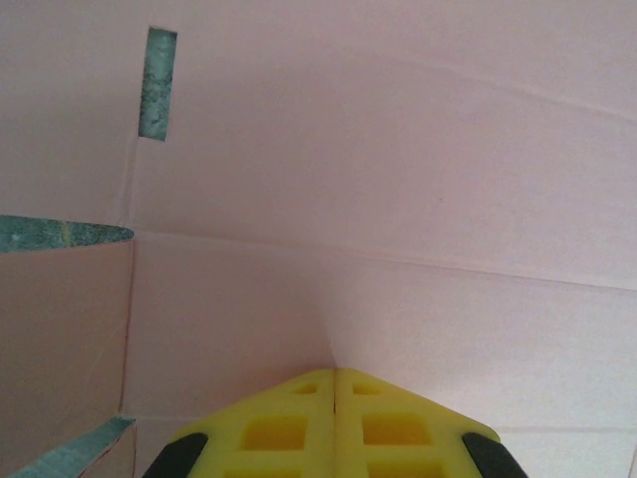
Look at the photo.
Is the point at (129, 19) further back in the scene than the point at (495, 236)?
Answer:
no
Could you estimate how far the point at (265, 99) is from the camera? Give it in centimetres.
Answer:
about 7.9 centimeters
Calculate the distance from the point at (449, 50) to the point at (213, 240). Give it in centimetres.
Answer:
about 6.4 centimeters
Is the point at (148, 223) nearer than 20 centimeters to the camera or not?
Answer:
yes
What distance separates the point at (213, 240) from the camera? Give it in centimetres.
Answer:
about 8.0 centimeters
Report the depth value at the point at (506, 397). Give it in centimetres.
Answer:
about 10.5 centimeters
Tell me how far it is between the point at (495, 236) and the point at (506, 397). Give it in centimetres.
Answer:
about 4.3 centimeters
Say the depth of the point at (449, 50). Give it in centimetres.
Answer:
about 8.7 centimeters
